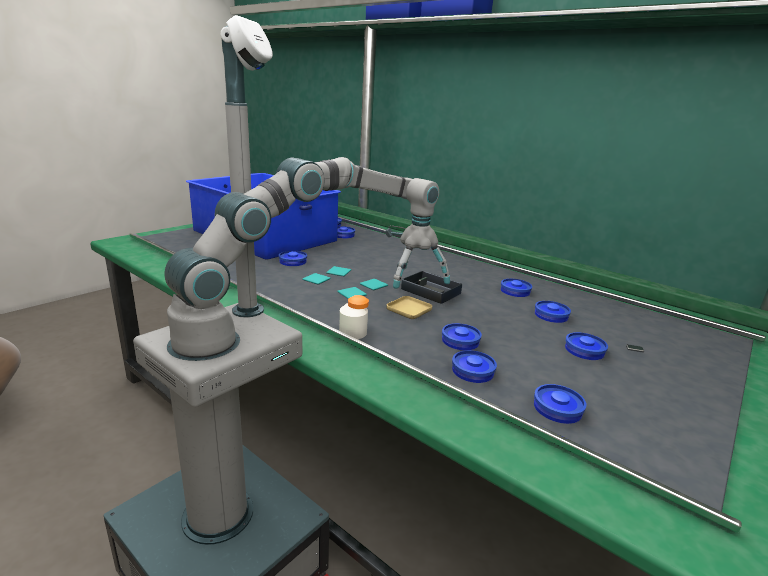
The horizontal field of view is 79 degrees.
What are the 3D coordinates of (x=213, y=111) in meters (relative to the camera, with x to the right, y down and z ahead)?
(-1.407, -1.456, 3.865)

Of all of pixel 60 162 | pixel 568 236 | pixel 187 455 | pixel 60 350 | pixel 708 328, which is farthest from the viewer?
pixel 60 162

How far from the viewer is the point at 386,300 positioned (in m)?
1.78

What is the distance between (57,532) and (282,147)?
2966 mm

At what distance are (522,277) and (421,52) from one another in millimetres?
1582

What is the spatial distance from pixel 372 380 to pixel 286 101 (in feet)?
9.84

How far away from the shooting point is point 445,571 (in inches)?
63.84

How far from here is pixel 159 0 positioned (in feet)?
10.90

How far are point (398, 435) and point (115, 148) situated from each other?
286.9cm

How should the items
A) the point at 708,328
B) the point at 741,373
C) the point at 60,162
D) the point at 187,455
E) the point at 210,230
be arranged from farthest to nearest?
the point at 60,162
the point at 708,328
the point at 741,373
the point at 187,455
the point at 210,230

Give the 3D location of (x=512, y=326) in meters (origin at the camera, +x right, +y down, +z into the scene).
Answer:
(0.450, 0.135, 1.639)

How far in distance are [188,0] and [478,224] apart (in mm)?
2741

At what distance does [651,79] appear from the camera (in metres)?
2.11

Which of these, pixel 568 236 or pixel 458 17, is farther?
pixel 568 236

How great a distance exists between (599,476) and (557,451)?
0.10 metres

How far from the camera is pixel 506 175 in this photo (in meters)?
2.66

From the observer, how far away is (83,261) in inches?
135.03

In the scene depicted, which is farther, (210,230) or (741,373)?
(741,373)

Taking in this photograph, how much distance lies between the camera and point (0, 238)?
3.01 m

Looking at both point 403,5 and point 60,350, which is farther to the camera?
point 60,350

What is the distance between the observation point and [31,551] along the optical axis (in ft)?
5.25

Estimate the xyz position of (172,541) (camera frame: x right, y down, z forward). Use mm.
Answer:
(-603, 723, 1336)

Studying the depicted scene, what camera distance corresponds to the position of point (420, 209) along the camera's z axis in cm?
146.9
